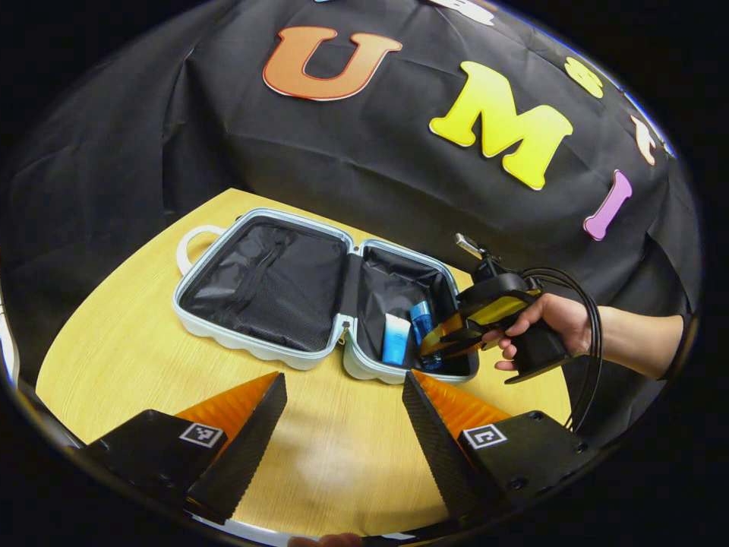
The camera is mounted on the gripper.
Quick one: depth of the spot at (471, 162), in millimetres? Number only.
490
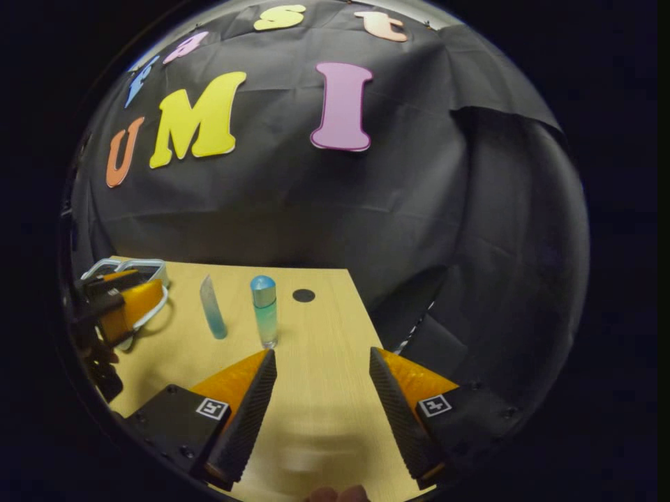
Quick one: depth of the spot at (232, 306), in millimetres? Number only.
438
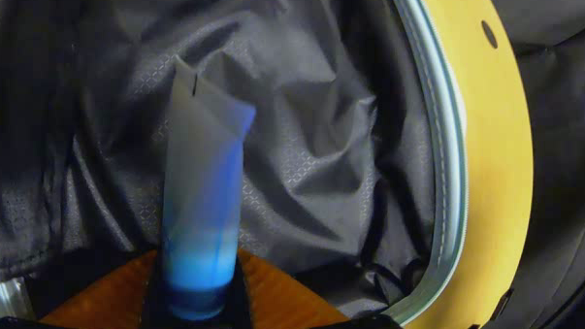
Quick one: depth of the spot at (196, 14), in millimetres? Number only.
150
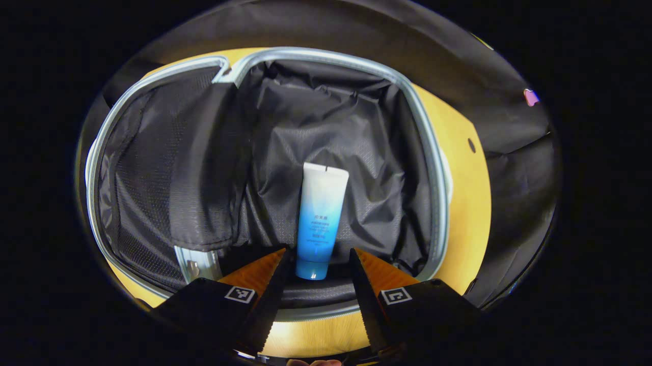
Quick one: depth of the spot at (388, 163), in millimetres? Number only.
201
